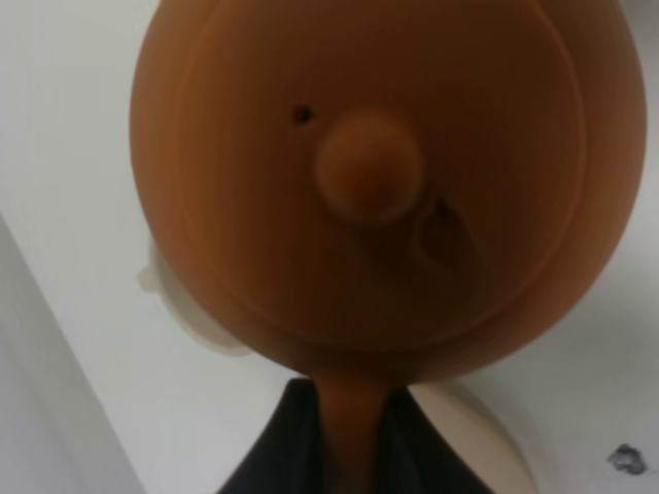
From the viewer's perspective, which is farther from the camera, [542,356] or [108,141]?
[108,141]

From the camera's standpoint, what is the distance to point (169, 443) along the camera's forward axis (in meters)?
0.36

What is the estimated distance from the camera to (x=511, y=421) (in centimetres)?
22.1

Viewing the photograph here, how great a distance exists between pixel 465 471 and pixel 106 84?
0.25 metres

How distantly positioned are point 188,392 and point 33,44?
19.0 cm

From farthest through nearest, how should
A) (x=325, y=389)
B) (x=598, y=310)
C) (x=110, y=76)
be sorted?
(x=110, y=76)
(x=598, y=310)
(x=325, y=389)

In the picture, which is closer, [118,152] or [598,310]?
[598,310]

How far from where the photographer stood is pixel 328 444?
0.328 feet

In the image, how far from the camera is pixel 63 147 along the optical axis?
0.32 metres

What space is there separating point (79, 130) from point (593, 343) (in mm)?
246

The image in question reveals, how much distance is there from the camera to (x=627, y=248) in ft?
0.58

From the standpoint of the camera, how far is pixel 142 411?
367 mm

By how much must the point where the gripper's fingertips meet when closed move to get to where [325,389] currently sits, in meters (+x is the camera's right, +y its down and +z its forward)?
(-0.005, -0.008, -0.023)

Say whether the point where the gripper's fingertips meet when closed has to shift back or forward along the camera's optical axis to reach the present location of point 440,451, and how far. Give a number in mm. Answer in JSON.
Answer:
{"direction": "back", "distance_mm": 31}

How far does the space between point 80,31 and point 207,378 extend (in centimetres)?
17.4

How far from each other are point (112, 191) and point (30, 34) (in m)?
0.09

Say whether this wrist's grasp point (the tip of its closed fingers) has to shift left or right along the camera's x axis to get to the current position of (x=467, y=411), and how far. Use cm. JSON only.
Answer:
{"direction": "right", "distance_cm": 4.5}

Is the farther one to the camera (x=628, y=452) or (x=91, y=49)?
(x=91, y=49)

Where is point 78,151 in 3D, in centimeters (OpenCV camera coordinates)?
(-12.6, -4.9, 31.1)

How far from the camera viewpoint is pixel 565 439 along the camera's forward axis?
0.21m

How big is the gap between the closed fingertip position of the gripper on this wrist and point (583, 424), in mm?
115

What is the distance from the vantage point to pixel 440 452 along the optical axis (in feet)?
0.30

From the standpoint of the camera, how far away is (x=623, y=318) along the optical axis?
185mm

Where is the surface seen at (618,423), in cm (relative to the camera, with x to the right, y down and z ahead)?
(8.9, 5.4, 19.8)

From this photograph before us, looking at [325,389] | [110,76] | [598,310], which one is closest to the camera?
[325,389]

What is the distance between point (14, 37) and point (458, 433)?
279mm

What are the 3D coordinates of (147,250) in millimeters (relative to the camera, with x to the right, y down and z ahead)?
(-92, 0, 310)
